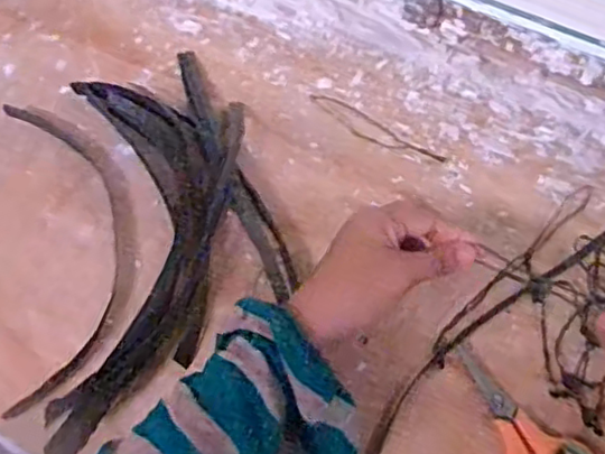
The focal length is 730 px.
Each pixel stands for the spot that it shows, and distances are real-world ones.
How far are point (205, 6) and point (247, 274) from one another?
0.29 m

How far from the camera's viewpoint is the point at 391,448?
0.46m

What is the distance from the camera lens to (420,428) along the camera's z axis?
1.544ft

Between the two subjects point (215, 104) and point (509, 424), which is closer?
point (509, 424)

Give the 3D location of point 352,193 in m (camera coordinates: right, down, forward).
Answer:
(0.039, -0.026, 0.572)

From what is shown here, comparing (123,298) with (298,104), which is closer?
(123,298)

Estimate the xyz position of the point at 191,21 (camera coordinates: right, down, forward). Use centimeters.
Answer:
(-10.2, -18.7, 66.6)

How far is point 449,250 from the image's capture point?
0.45m

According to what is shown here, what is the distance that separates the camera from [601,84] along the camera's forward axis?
62.0 cm

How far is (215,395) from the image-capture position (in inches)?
16.61

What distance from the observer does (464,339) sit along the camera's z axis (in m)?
0.50

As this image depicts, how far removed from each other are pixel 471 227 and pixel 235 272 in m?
0.18

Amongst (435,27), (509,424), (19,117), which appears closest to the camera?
(509,424)

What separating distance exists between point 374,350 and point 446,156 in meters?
0.18

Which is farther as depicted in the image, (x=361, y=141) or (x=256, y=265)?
(x=361, y=141)

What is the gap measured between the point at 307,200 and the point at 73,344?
201 millimetres

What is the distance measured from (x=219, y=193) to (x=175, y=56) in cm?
16.8

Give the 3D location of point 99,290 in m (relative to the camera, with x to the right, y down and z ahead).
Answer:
(-0.142, 0.045, 0.514)

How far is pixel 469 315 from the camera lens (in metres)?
0.51

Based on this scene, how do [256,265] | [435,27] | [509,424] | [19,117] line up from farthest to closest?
1. [435,27]
2. [19,117]
3. [256,265]
4. [509,424]

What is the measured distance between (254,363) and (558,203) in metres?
0.29

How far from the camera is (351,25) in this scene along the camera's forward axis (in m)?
0.67

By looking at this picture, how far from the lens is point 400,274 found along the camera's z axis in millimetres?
441
